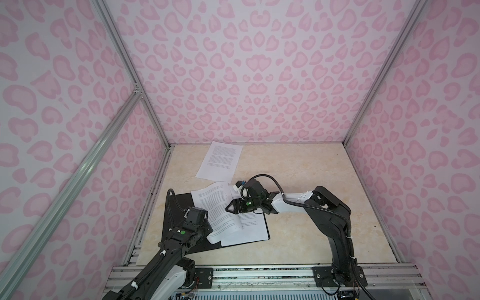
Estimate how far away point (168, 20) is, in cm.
75.8
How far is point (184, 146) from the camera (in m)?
1.235
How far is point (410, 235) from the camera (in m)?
0.802
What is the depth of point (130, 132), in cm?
91.0
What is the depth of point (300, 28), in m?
0.791
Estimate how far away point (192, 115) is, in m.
1.105
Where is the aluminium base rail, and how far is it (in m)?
(225, 278), 0.763 m
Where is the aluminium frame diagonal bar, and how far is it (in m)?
(59, 208), 0.525 m
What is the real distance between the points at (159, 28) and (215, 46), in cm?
23.4
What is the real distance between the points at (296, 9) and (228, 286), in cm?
112.7
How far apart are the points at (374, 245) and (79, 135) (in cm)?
124.9
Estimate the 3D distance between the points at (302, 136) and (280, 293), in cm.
87.9
